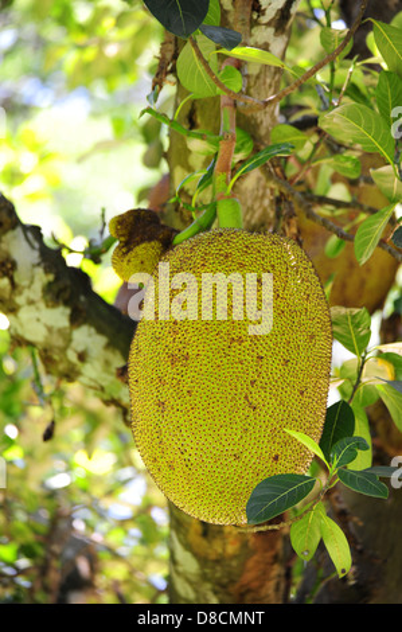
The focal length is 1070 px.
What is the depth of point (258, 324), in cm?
144.9
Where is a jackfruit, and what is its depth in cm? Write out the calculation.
Location: (227, 369)
Edge pixels: (203, 519), (252, 234)
Size in the image = √((252 − 203)² + (519 − 234)²) = 289 px
True size ≈ 39.3 cm
Depth = focal length × true size / size in the image = 1070 × 39.3 / 289 = 145.5 cm
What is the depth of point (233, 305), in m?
1.455
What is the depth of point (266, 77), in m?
1.816
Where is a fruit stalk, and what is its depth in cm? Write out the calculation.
Location: (225, 166)
Edge pixels: (226, 59), (226, 227)
Size in the image = 227 − 59 = 168 px
True size ≈ 25.2 cm
Depth = focal length × true size / size in the image = 1070 × 25.2 / 168 = 160.5 cm
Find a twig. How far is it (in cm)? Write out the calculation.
Location: (221, 82)
Edge pixels: (188, 39), (260, 108)
Size in the image = √((260 − 188)² + (108 − 39)²) = 100 px
True size ≈ 14.2 cm
Depth = focal length × true size / size in the image = 1070 × 14.2 / 100 = 151.9 cm
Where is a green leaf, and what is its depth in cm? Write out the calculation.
Location: (359, 129)
Edge pixels: (326, 113), (394, 147)
Size in the image = √((394 − 326)² + (147 − 113)²) = 76 px
True size ≈ 11.1 cm
Depth = focal length × true size / size in the image = 1070 × 11.1 / 76 = 156.3 cm
